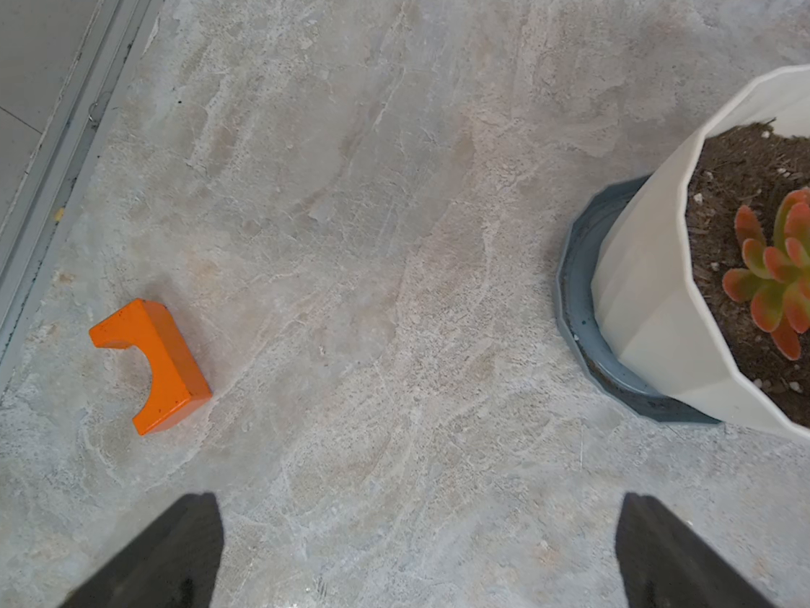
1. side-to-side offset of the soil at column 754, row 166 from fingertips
Roughly 155 millimeters right.
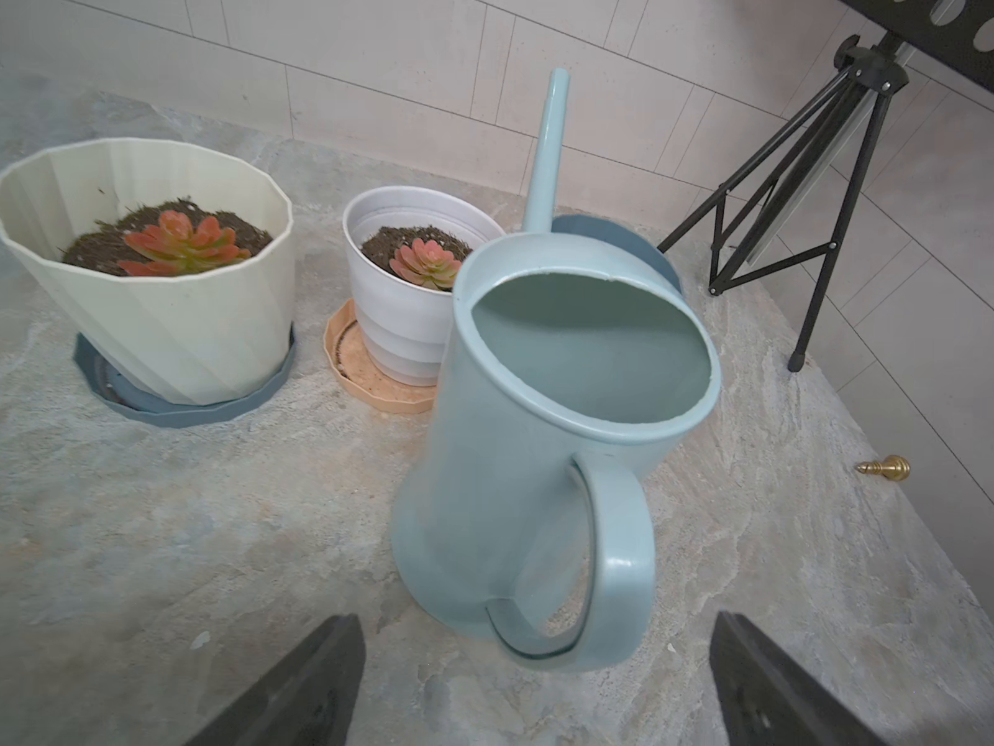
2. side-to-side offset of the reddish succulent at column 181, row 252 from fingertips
Roughly 218 millimeters left.
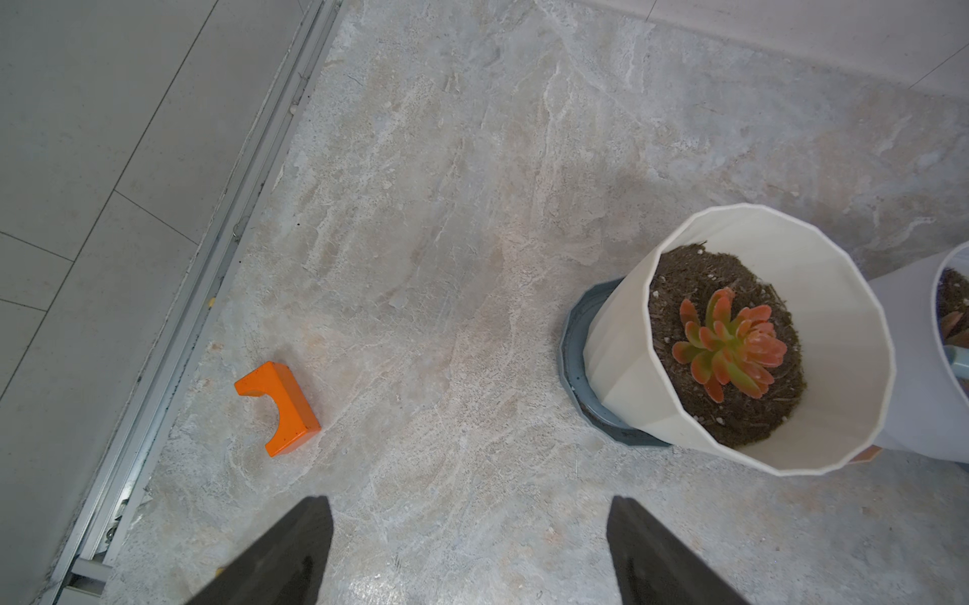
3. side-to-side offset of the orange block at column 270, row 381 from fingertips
Roughly 151 millimeters left.
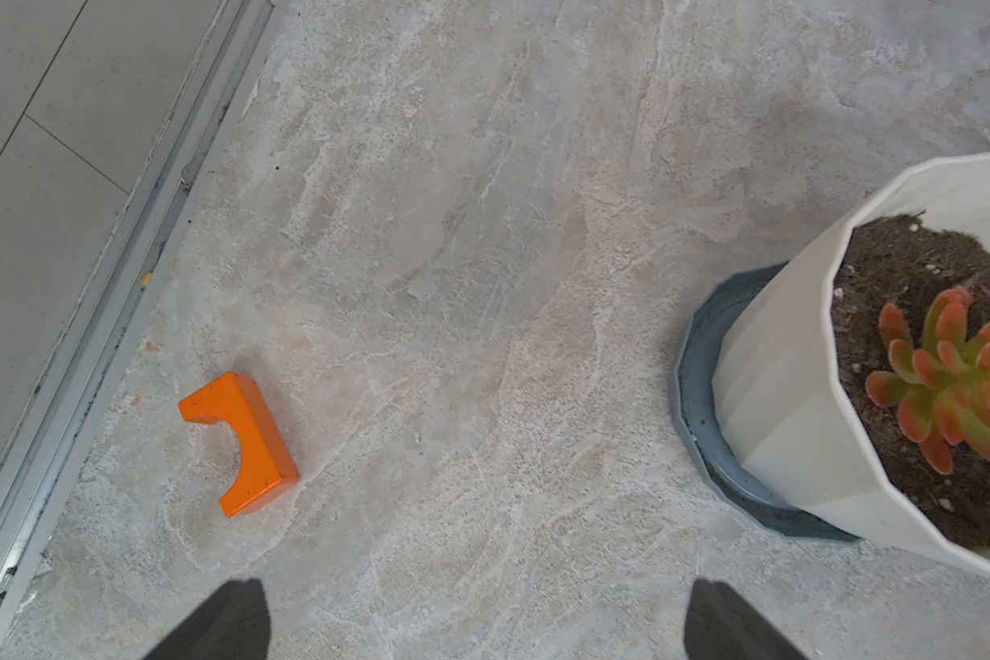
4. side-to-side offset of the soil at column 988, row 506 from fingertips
Roughly 194 millimeters right.
